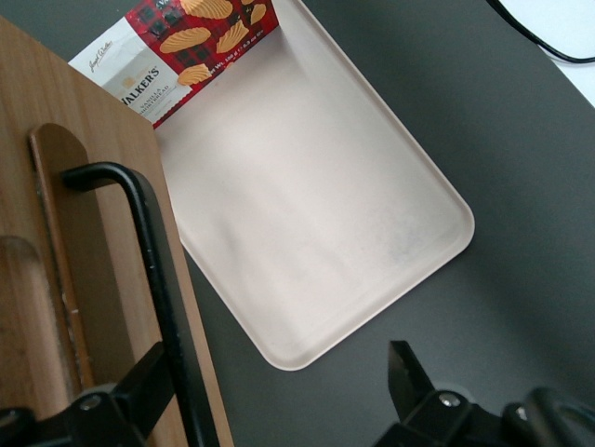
[INFO] the spot at (282, 178) z-depth: 39.8 cm
[INFO] nearer the camera, the spot at (158, 372) or the spot at (435, 398): the spot at (435, 398)
[INFO] measured distance the spot at (196, 317) to the spot at (196, 39): 26.4 cm
[INFO] depth of the spot at (196, 317): 23.0 cm
[INFO] the spot at (499, 407) z distance from camera: 37.0 cm
[INFO] distance camera to the spot at (196, 39): 34.2 cm
[INFO] the spot at (366, 164) depth from viewpoint: 38.9 cm
